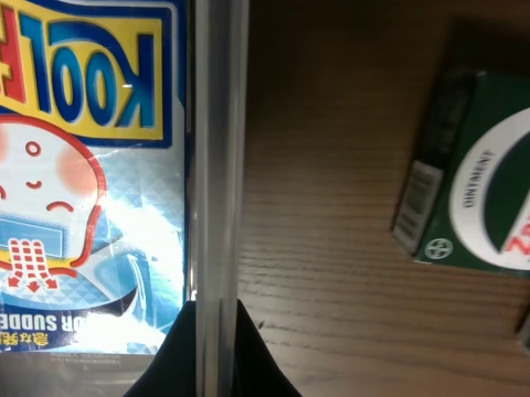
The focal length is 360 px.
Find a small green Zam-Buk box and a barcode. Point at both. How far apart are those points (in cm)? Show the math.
Small green Zam-Buk box: at (483, 218), depth ≈ 11.5 cm
Barcode: at (426, 175), depth ≈ 12.4 cm
Gap in the image plane ≈ 1.9 cm
Depth gap = 12.4 − 11.5 = 0.9 cm
Total distance = √(gap in the image plane² + depth gap²) = √(1.9² + 0.9²) = 2.1 cm
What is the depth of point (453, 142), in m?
0.111
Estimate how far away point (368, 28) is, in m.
0.124
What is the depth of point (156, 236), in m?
0.120
